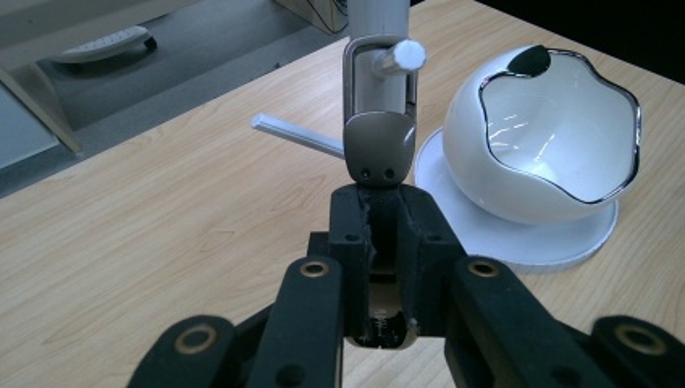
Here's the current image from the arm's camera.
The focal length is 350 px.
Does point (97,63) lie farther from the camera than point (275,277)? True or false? true
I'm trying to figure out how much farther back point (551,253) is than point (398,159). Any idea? 155mm
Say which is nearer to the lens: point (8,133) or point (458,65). point (458,65)
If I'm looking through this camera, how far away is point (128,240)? 310mm
